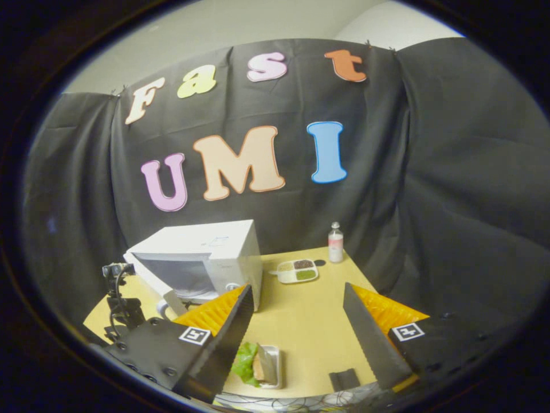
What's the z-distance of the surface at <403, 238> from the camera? 77.8 cm
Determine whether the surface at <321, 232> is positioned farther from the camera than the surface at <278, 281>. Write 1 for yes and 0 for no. 1
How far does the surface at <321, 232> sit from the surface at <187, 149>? 76.6 cm
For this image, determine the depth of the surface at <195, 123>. 70.2 cm
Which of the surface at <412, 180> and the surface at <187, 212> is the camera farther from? the surface at <187, 212>
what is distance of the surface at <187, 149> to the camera 73.1 cm
